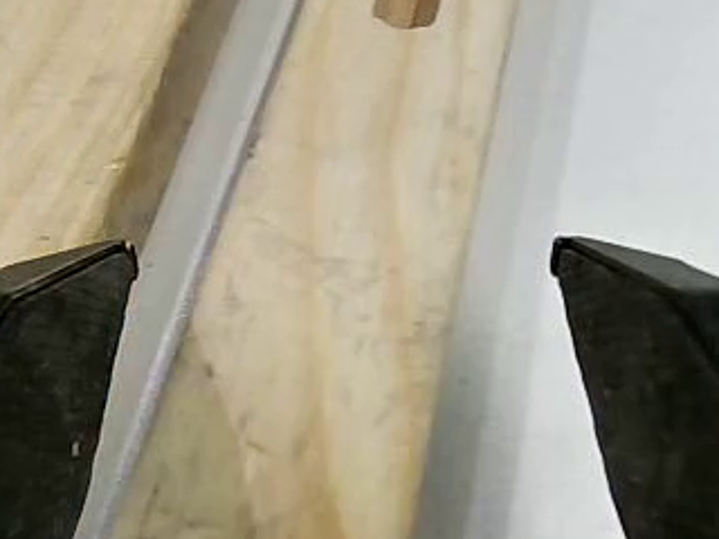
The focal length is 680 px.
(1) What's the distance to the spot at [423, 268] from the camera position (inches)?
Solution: 4 in
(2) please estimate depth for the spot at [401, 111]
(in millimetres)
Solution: 114 mm
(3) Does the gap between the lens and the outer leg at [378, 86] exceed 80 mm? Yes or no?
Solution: yes
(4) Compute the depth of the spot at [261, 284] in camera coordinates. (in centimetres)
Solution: 10 cm
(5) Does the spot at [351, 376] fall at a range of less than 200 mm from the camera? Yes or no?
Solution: yes
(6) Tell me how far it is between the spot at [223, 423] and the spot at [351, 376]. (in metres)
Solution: 0.02 m
